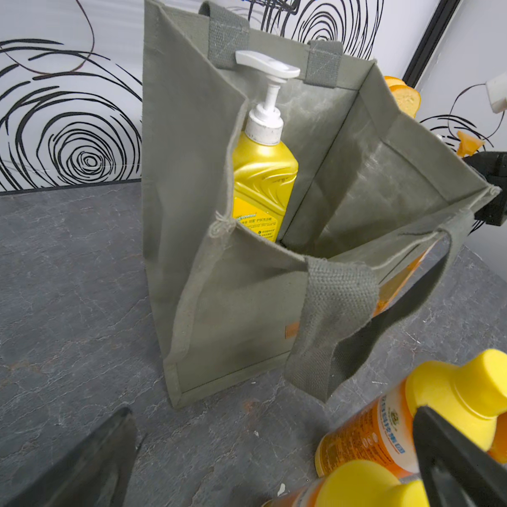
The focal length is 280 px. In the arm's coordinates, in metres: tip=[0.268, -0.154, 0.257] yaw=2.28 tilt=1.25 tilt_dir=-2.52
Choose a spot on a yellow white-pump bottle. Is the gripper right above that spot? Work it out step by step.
Yellow white-pump bottle: at (265, 166)
Spot straight below the gripper: (205, 503)
Error right in the image: about 0.003 m
Error up in the image: about 0.225 m
Image right, in the arm's axes = (cos(yaw), sin(yaw)) = (cos(2.28), sin(2.28)) = (-0.651, 0.759)
Image up, in the arm's axes = (-sin(yaw), cos(yaw)) = (-0.759, -0.651)
Move = error right * image right + error up * image up = 0.003 * (-0.651, 0.759) + 0.225 * (-0.759, -0.651) = (-0.173, -0.144) m
New position = tip + move = (0.268, -0.154) + (-0.173, -0.144) = (0.095, -0.298) m
Distance to move = sqrt((-0.173)^2 + (-0.144)^2) = 0.225 m
Lined up (within 0.02 m)? 0.225 >= 0.02, so no
